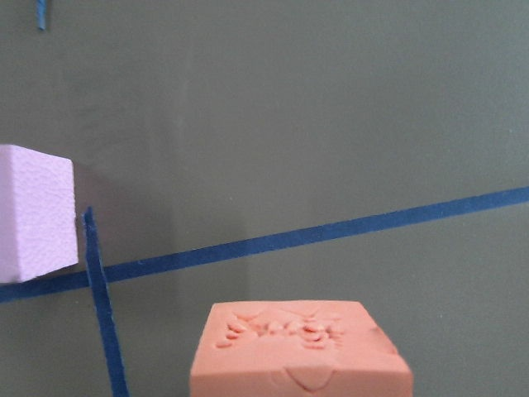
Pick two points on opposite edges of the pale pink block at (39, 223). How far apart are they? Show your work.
Actual size ≈ 5.9 cm
Edges: (39, 152), (39, 275)
Size in pixels = 275 − 152 = 123 px
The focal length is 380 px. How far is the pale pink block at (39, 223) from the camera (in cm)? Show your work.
Depth = focal length × actual size / size in pixels = 380 × 5.9 / 123 = 18.2 cm
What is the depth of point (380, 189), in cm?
23.8
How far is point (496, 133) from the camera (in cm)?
24.3
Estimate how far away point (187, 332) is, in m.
0.230
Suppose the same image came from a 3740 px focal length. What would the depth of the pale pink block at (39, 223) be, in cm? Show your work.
Depth = focal length × actual size / size in pixels = 3740 × 5.9 / 123 = 179.4 cm
